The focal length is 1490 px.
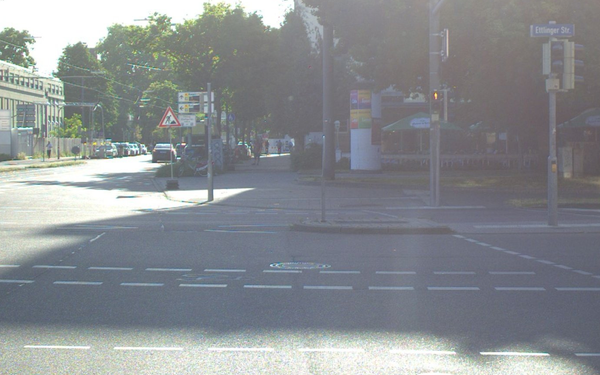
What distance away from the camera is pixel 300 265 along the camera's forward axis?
63.0 feet

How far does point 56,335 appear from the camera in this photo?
488 inches

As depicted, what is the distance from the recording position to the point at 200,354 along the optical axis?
11.4 meters

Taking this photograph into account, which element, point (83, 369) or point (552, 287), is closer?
point (83, 369)

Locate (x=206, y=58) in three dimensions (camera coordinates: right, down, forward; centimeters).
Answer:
(-477, -660, 7659)

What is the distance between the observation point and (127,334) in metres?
12.4

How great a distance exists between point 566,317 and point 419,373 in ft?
13.2

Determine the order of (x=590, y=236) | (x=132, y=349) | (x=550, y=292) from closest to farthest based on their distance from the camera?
(x=132, y=349), (x=550, y=292), (x=590, y=236)

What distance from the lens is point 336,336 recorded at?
40.9 ft

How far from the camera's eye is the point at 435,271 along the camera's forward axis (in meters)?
18.5

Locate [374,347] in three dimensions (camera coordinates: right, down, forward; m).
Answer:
(0.59, 1.26, 11.81)

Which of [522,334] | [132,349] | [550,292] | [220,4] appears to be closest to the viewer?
[132,349]

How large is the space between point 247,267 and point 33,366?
8.34 m

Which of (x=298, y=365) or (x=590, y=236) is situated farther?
(x=590, y=236)

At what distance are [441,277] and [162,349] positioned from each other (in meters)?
6.94

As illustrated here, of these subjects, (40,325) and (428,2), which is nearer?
(40,325)

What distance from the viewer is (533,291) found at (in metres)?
16.3

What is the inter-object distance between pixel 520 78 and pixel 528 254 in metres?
24.1

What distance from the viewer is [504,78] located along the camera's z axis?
4734 centimetres

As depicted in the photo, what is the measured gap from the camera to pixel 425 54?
4526 centimetres

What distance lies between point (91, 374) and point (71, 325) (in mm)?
2646

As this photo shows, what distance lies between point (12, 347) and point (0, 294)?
3895 mm

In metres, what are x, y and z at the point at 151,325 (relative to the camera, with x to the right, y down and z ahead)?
(-1.29, 1.19, 12.97)
